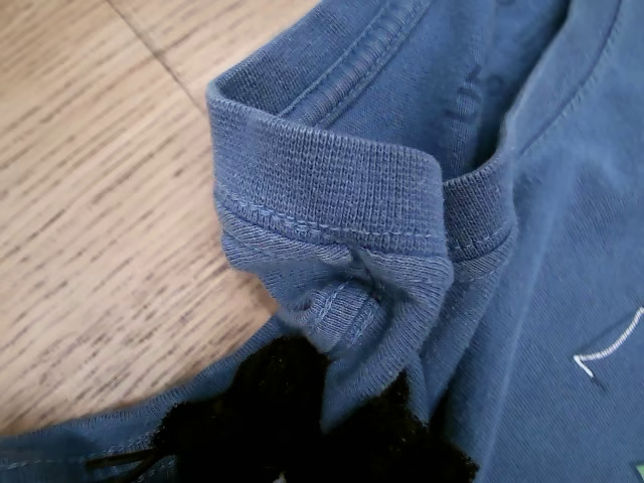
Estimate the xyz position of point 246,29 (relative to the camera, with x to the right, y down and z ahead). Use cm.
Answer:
(-2.6, -7.3, 12.1)

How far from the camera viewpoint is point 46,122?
110mm

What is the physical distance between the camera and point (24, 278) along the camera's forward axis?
103mm

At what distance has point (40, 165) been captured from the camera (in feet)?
0.36

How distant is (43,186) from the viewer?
108mm

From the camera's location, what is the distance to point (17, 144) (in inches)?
4.29

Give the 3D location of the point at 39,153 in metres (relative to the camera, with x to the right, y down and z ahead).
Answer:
(-0.088, -0.027, 0.109)

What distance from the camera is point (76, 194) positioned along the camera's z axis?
108 millimetres

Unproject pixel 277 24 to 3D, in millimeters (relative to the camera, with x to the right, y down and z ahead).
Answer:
(-16, -76, 124)

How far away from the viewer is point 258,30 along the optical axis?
123 mm

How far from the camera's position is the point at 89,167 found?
109 millimetres

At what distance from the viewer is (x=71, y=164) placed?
0.11 meters
